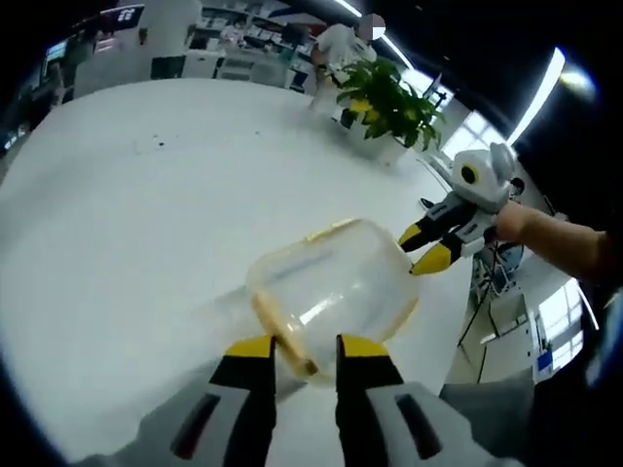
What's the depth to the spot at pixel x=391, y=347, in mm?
227 mm.
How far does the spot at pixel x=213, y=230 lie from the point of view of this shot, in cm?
21.7 cm.
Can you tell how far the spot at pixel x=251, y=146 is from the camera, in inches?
14.1 in.
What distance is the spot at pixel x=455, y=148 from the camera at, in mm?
3954 mm.
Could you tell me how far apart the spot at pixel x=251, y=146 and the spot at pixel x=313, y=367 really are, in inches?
14.8 in.
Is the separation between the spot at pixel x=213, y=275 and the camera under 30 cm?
Yes.
